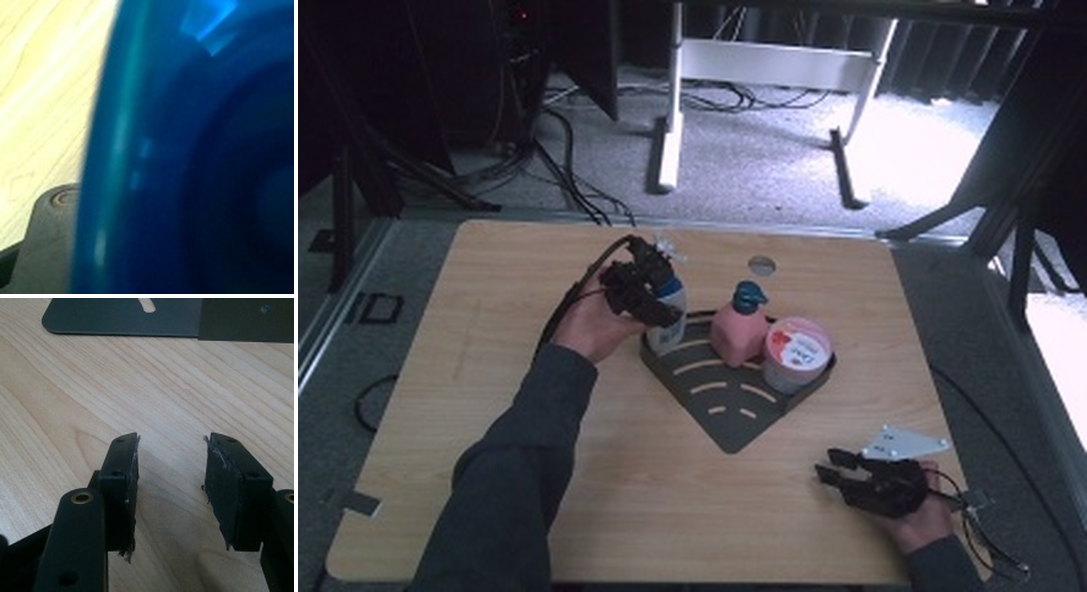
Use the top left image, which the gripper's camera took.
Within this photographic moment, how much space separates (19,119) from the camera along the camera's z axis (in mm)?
263

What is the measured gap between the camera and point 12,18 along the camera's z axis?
0.925ft

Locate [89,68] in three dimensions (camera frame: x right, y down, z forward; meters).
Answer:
(-0.035, -0.050, 0.262)

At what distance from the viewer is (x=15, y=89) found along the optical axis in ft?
0.881

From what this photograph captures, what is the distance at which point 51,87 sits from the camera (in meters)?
0.264

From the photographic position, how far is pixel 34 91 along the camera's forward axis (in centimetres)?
26.6

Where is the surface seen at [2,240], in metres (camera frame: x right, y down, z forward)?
(-0.080, 0.052, 0.248)

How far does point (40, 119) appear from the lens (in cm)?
26.0

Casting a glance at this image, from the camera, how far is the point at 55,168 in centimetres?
25.1

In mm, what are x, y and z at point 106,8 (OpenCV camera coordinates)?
(-26, -92, 270)

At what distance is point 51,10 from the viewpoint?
278mm

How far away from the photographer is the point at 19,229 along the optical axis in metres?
0.247
